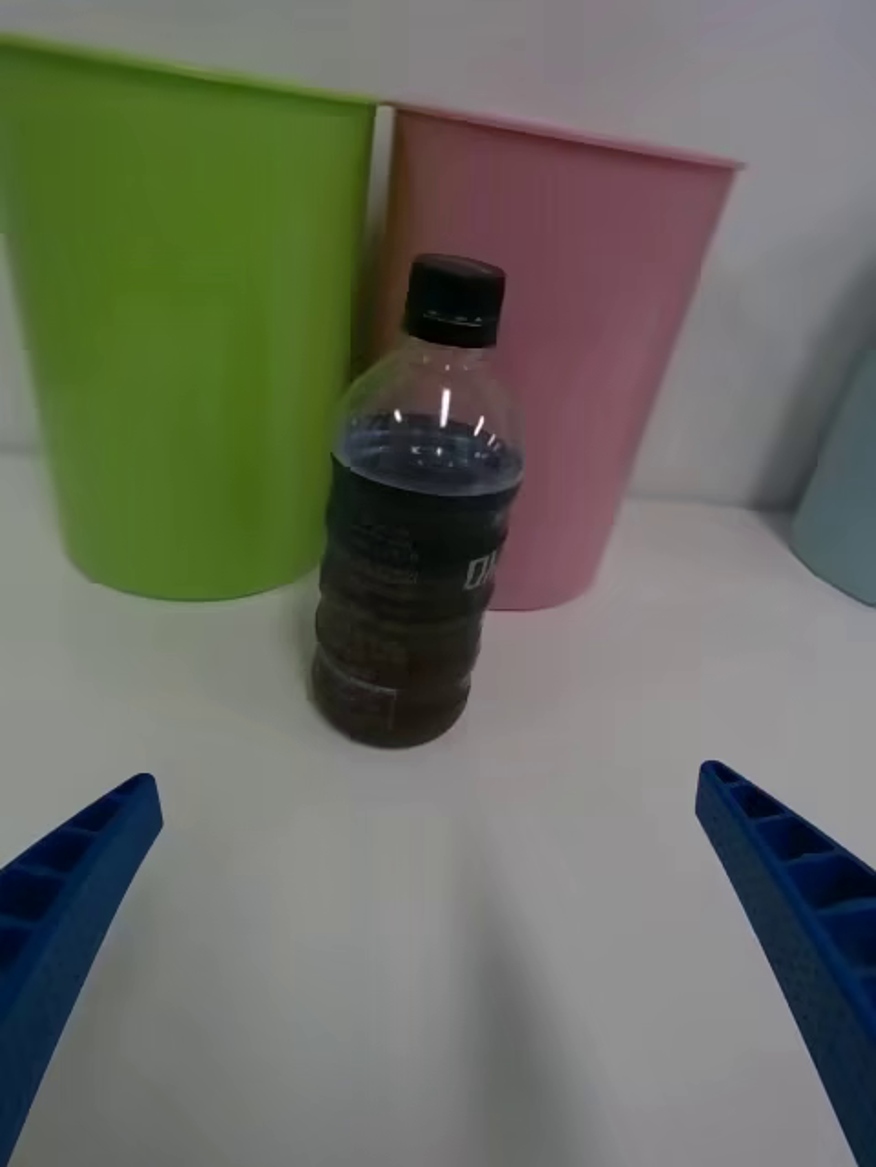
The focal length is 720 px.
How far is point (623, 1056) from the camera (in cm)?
20.4
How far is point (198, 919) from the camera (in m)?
0.22
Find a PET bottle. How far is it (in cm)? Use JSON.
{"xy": [413, 531], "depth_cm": 24.0}
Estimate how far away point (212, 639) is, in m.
0.34
